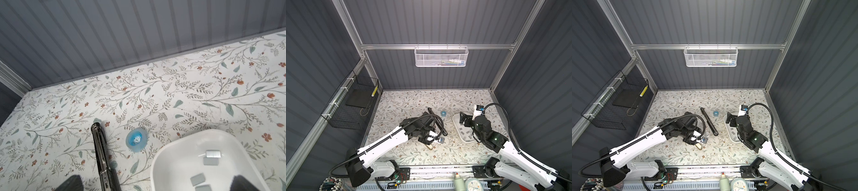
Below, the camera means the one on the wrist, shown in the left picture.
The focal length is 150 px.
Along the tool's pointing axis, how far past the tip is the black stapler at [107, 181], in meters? 0.154 m.
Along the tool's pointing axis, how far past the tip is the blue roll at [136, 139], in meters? 0.242 m.
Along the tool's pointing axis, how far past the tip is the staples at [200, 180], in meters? 0.132 m.
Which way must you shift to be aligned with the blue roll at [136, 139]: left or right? Left.
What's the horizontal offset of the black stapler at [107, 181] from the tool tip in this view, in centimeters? 10.2 cm to the left.
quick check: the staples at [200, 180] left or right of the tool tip Right.
